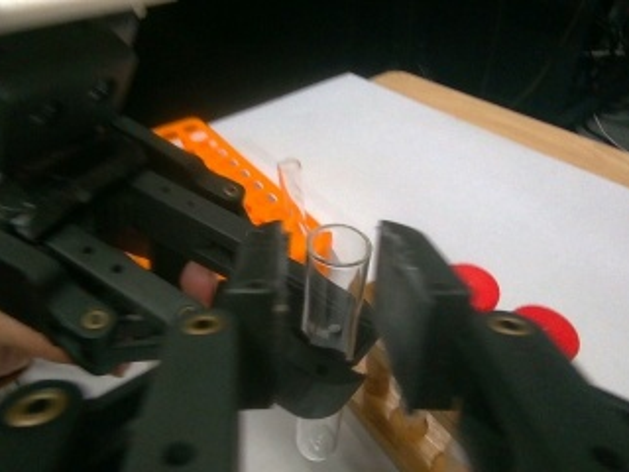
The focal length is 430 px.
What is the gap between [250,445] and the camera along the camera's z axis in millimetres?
240

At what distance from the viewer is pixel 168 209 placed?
5.47 inches

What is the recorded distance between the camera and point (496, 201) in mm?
395

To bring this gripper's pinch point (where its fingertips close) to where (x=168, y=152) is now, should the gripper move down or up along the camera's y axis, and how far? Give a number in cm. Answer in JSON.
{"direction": "up", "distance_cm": 3.8}

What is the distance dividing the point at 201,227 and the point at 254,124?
0.422m

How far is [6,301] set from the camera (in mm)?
110

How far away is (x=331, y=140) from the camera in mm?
496

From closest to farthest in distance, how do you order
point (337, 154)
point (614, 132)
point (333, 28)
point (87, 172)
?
point (87, 172) < point (337, 154) < point (333, 28) < point (614, 132)

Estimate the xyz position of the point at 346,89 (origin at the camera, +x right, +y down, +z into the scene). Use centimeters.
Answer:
(4.4, -20.5, 60.0)

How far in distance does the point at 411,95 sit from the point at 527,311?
530mm

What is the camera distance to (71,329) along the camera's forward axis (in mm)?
101

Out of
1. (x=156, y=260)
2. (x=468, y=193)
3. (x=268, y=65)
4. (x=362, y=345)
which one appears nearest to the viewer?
(x=362, y=345)

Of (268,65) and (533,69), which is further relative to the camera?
(533,69)

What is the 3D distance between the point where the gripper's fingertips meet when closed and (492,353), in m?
0.058

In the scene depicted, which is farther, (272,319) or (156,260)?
(156,260)

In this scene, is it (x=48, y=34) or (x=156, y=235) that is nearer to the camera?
(x=48, y=34)

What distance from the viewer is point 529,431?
0.157 feet

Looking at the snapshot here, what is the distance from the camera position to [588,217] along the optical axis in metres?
0.374

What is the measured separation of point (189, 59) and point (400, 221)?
0.858m

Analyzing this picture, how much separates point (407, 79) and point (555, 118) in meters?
1.153

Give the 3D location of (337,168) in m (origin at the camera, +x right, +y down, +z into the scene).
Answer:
(0.023, -0.071, 0.450)

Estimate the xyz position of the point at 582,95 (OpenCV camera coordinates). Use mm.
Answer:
(985, -518, 1627)

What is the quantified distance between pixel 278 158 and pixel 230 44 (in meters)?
0.770

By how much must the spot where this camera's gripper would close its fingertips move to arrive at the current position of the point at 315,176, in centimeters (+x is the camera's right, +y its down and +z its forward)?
(-0.1, -6.8, 32.8)

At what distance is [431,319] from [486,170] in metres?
0.402

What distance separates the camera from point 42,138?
12.2cm

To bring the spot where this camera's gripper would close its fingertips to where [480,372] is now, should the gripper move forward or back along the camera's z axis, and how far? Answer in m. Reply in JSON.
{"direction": "back", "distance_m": 0.052}
